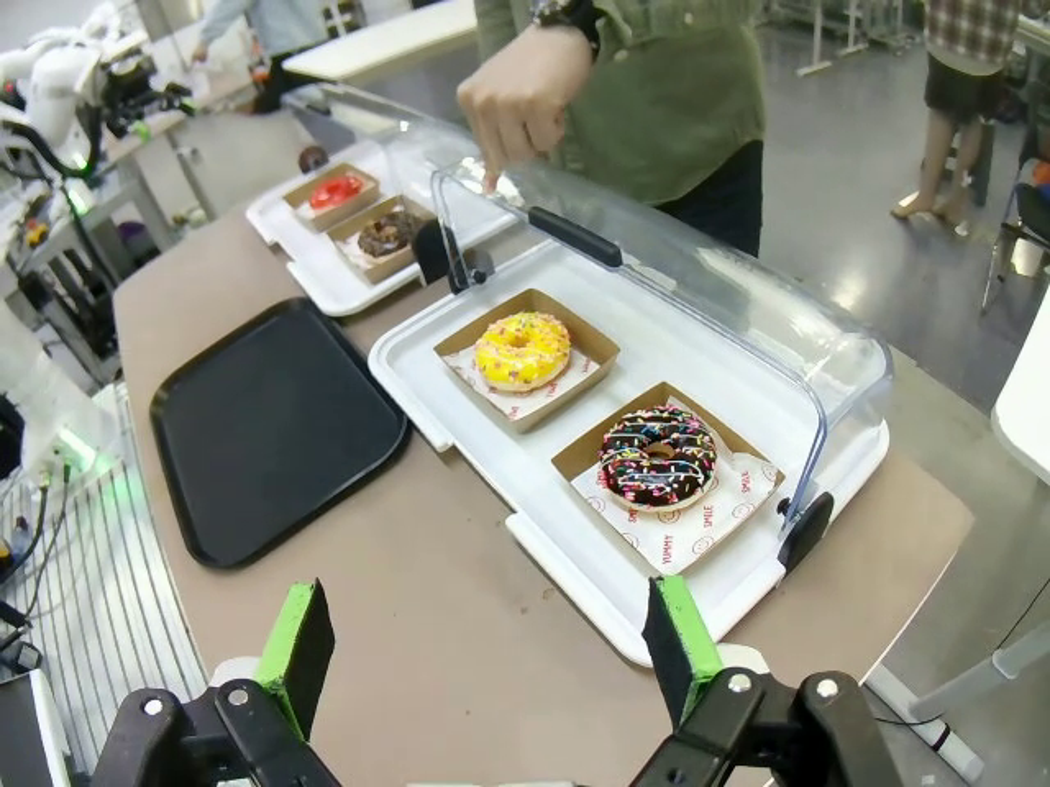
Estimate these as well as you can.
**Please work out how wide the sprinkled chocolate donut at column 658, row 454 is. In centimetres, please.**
9.2 centimetres

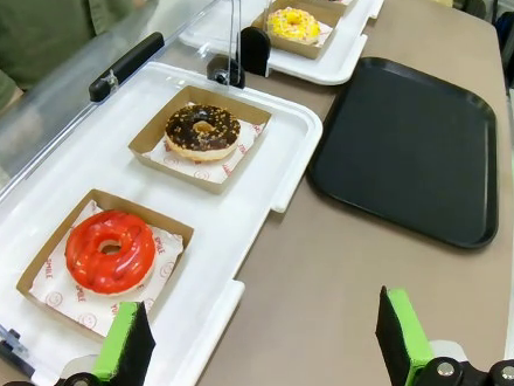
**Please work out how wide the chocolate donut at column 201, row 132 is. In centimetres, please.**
9.2 centimetres

